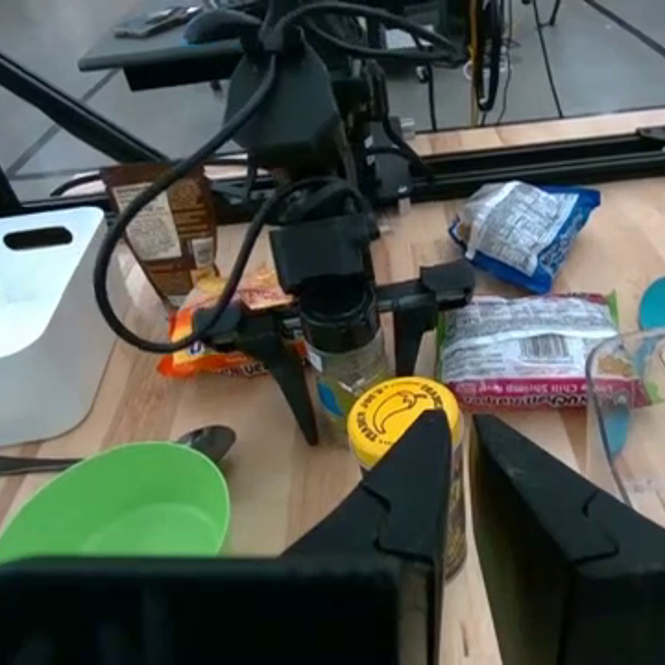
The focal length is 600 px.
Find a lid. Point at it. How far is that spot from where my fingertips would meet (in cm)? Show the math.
Where the fingertips would meet: pixel (464, 438), depth ≈ 10.9 cm
Lid: pixel (381, 416), depth ≈ 25.9 cm
Ahead = object depth − fingertip depth = 25.9 − 10.9 = 15.0 cm
Right of the fingertips ≈ -2.1 cm
Down from the fingertips ≈ 1.6 cm
Distance = √(ahead² + right² + down²) = √(15.0² + (-2.1)² + 1.6²) = 15.2 cm
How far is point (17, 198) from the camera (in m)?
0.62
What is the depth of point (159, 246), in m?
0.50
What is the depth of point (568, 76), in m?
3.59
